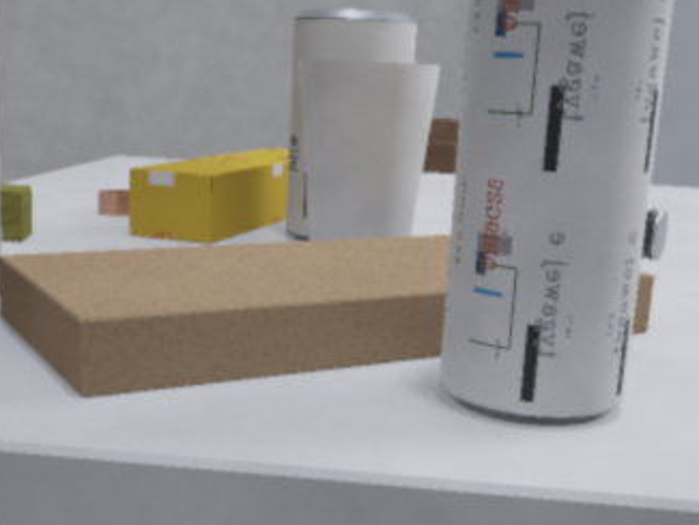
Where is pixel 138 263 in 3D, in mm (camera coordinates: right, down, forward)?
(-74, 0, 360)

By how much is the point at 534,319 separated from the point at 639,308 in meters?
0.13

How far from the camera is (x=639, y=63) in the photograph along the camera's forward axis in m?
0.26

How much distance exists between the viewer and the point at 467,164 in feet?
0.92

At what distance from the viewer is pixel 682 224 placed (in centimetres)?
71.5

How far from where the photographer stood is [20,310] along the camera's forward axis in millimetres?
337

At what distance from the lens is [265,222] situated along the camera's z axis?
0.61m

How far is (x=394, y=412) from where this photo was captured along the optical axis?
28.5 centimetres

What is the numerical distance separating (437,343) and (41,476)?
144 millimetres

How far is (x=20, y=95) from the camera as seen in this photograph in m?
2.70

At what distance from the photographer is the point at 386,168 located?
0.47 meters

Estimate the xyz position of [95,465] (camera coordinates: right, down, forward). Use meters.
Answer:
(-0.062, 0.049, 0.244)

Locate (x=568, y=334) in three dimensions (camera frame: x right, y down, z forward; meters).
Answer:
(0.058, 0.019, 0.272)

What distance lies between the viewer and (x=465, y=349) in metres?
0.28
